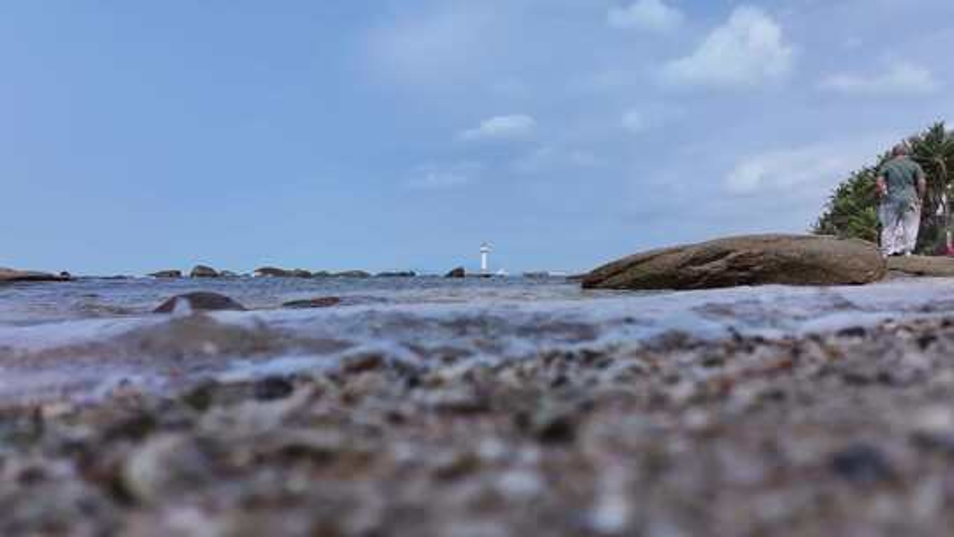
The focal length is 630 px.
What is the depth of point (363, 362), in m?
2.561
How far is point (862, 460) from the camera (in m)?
1.050
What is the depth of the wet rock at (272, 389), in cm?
222.1
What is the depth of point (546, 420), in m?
1.422
